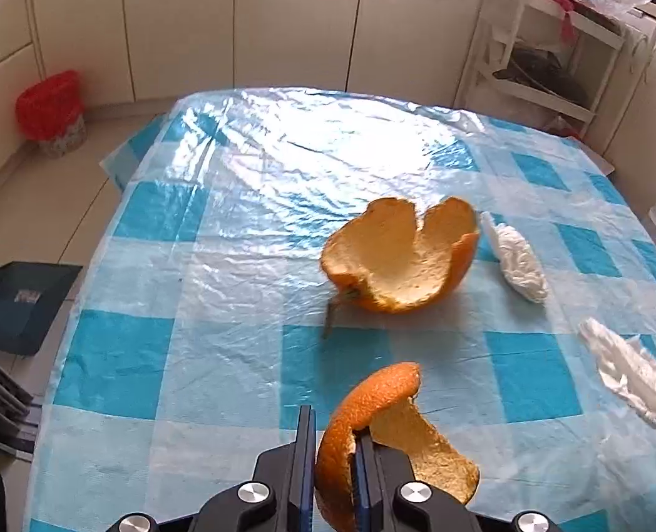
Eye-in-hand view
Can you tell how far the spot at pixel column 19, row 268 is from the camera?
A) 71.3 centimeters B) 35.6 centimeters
A)
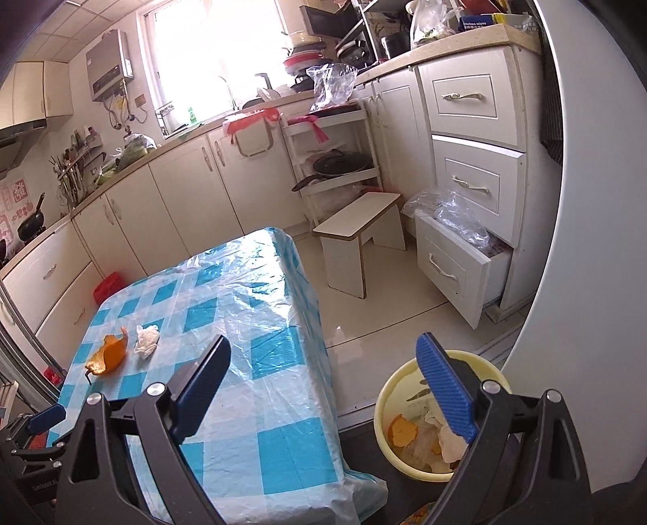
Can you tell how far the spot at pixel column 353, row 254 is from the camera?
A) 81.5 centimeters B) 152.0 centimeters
A)
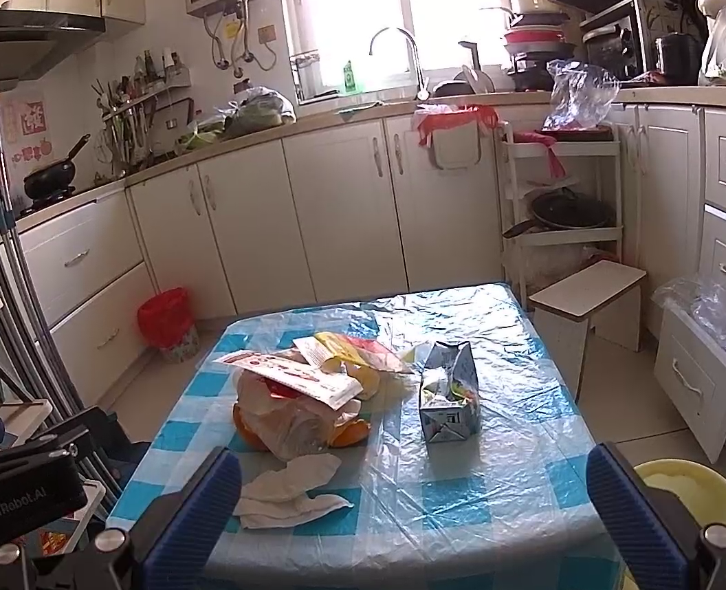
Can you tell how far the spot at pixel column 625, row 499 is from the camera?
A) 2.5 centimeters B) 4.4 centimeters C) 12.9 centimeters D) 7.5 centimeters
D)
